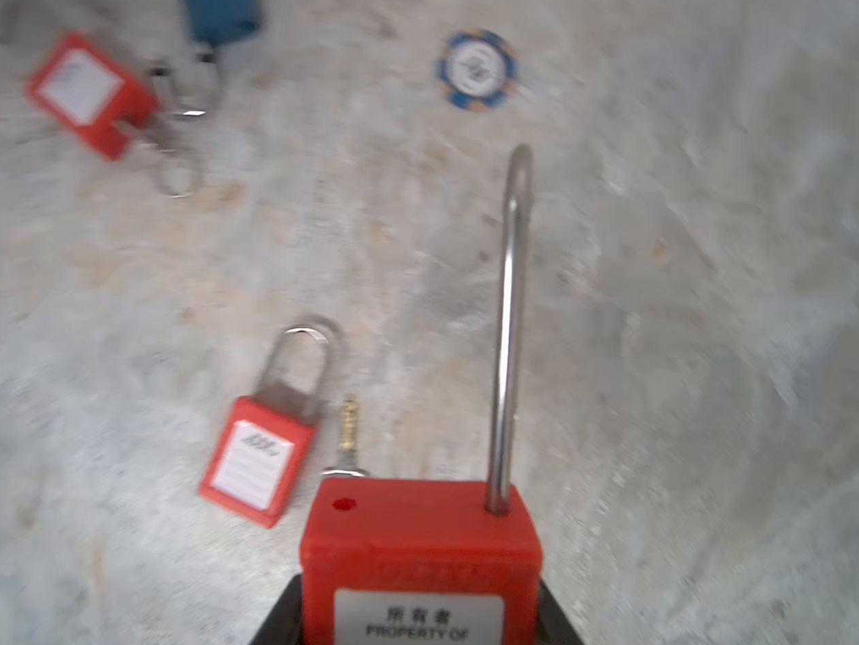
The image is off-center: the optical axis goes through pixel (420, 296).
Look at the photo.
**Question:** Suppose the camera sits at the origin with axes x right, y down, z forward. Where, in cm, is the blue poker chip?
**Answer:** (3.9, -13.3, 24.0)

**Question:** Camera-frame coordinates of the red padlock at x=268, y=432 (x right, y down, z forward), in cm?
**Answer:** (-6.1, 4.1, 21.0)

